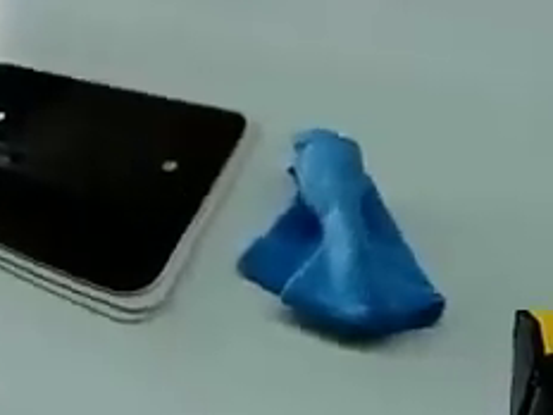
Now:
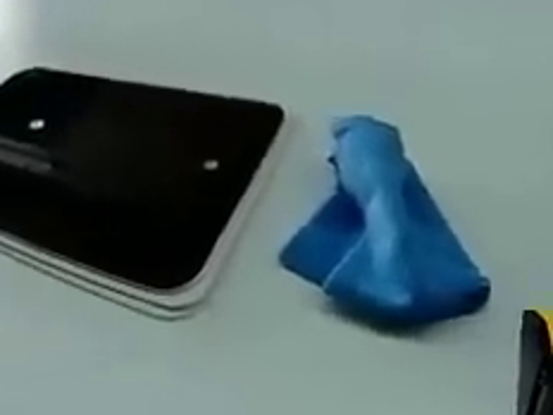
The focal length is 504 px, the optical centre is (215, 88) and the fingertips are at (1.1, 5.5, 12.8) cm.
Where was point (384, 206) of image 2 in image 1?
[342, 220]
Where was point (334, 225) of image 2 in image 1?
[292, 236]
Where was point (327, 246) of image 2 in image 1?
[285, 257]
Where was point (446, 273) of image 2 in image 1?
[402, 287]
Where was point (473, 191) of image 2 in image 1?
[433, 205]
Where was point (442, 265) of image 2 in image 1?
[397, 280]
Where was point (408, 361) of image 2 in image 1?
[368, 372]
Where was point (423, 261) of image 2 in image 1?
[379, 274]
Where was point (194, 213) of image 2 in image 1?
[153, 217]
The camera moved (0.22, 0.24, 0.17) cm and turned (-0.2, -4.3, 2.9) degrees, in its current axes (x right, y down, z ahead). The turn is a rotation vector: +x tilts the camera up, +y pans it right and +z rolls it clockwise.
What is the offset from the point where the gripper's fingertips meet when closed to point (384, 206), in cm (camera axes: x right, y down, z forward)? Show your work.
Same point in image 1: (342, 220)
Lens distortion: too large to triangulate
Depth ≈ 20.2 cm
Right of the camera ≈ 7.2 cm
Down from the camera ≈ 5.0 cm
From the fingertips = (right, down, depth) - fingertips = (7.2, 5.0, 20.2) - (1.1, 5.5, 12.8) = (6.1, -0.5, 7.4) cm
Between the fingers? no
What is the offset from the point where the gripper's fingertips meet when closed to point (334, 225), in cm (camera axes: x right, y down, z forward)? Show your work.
Same point in image 1: (292, 236)
Lens distortion: small
Corrected for the turn = (292, 236) rotated by (0.2, 4.3, -2.9) degrees = (339, 231)
Shift in y = 231 - 225 = 6 px, too small to triangulate
Depth ≈ 22.6 cm
Right of the camera ≈ 5.6 cm
Down from the camera ≈ 6.4 cm
From the fingertips = (right, down, depth) - fingertips = (5.6, 6.4, 22.6) - (1.1, 5.5, 12.8) = (4.5, 0.9, 9.8) cm
Between the fingers? no
